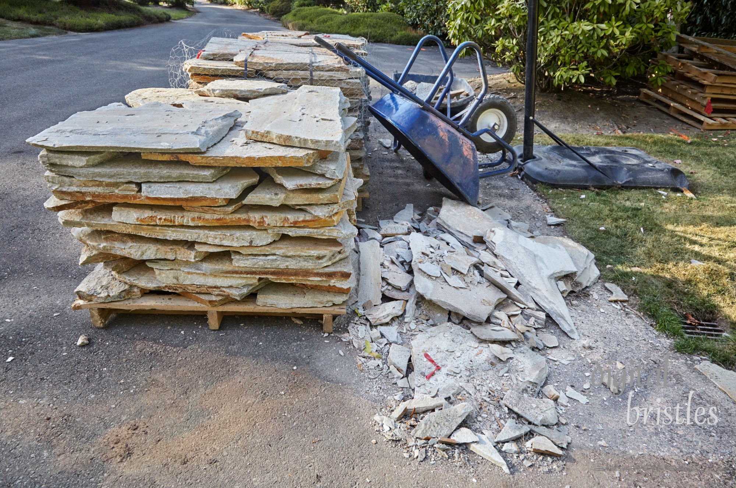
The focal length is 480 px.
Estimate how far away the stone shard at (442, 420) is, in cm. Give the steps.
Edges: (412, 431), (468, 413)
Real size ≈ 32.5 cm
Apparent size = √((468 − 412)² + (431 − 413)²) = 59 px
Distance = focal length × real size ÷ apparent size = 480 × 32.5 ÷ 59 = 264.4 cm
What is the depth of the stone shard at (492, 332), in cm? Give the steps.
Edges: (472, 332), (517, 334)
Real size ≈ 30.8 cm
Apparent size = √((517 − 472)² + (334 − 332)²) = 45 px
Distance = focal length × real size ÷ apparent size = 480 × 30.8 ÷ 45 = 328.5 cm
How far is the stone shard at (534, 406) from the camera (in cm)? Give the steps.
Edges: (503, 402), (557, 415)
Real size ≈ 32.2 cm
Apparent size = √((557 − 503)² + (415 − 402)²) = 56 px
Distance = focal length × real size ÷ apparent size = 480 × 32.2 ÷ 56 = 276.0 cm
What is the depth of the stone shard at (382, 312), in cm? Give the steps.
Edges: (364, 315), (405, 302)
Real size ≈ 31.1 cm
Apparent size = √((405 − 364)² + (315 − 302)²) = 43 px
Distance = focal length × real size ÷ apparent size = 480 × 31.1 ÷ 43 = 347.2 cm
